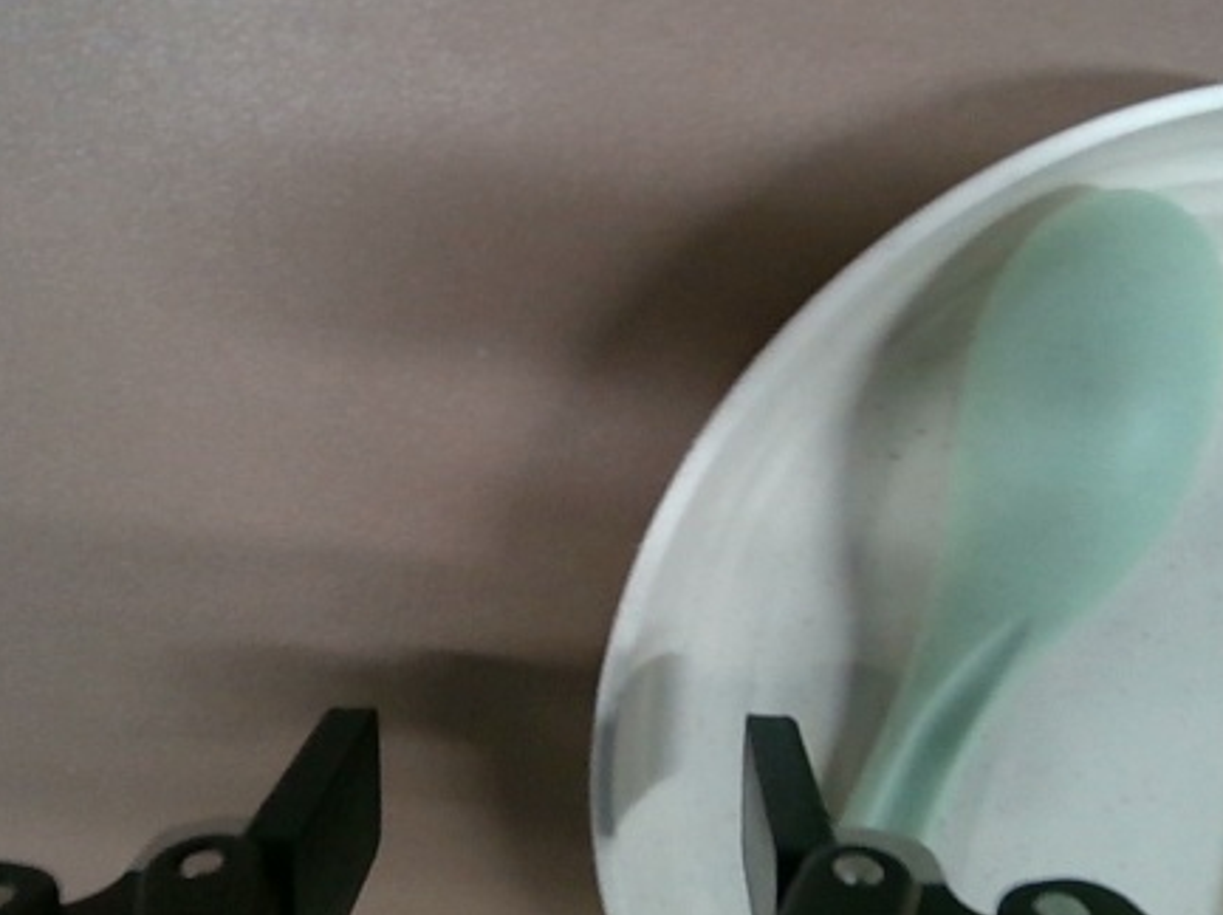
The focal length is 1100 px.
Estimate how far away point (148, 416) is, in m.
0.17
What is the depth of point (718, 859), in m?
0.18
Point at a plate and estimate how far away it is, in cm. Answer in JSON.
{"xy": [1117, 772], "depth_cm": 18.8}
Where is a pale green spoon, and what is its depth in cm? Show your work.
Position in the image: (1091, 371)
Edge pixels: (949, 497), (1145, 550)
Apparent span = sqrt((1145 - 949)^2 + (550 - 497)^2) = 203 px
Real span: about 2.9 cm
Depth = focal length * real span / apparent span = 1100 * 2.9 / 203 = 15.7 cm
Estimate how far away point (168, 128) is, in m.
0.16
